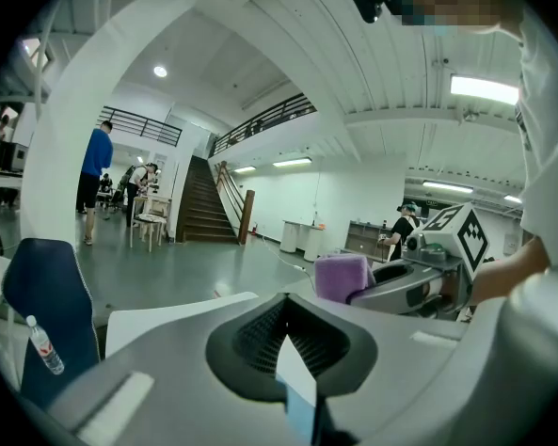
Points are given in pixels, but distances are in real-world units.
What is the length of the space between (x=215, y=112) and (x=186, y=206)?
5349 millimetres

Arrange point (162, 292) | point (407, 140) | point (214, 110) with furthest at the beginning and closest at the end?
point (214, 110) > point (407, 140) > point (162, 292)

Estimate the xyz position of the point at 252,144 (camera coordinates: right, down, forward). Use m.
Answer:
(-0.685, -2.014, 3.355)

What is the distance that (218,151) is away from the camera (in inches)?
198.45

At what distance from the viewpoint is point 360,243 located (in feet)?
8.136

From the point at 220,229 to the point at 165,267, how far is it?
1845 millimetres

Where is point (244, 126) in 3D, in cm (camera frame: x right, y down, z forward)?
(-127.2, -346.5, 448.6)

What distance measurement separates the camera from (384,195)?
2.333m

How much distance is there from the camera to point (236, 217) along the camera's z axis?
3.651 m

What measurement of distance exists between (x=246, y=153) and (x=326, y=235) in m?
3.085

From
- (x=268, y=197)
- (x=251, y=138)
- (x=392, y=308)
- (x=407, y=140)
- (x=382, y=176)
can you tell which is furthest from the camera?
(x=268, y=197)

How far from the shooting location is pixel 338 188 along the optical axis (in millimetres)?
2942

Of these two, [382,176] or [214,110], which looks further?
[214,110]

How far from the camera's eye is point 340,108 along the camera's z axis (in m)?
1.596

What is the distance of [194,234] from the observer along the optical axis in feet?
8.135

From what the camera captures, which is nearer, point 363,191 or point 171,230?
point 171,230

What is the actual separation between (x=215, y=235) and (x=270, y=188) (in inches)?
86.27

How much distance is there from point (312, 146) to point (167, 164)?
12.243 feet

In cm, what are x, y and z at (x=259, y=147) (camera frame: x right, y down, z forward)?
(-49.5, -186.3, 324.6)

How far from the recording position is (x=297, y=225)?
3152 mm

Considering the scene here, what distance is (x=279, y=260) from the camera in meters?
2.554

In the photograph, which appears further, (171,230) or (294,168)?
(294,168)

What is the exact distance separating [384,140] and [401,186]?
0.925 m
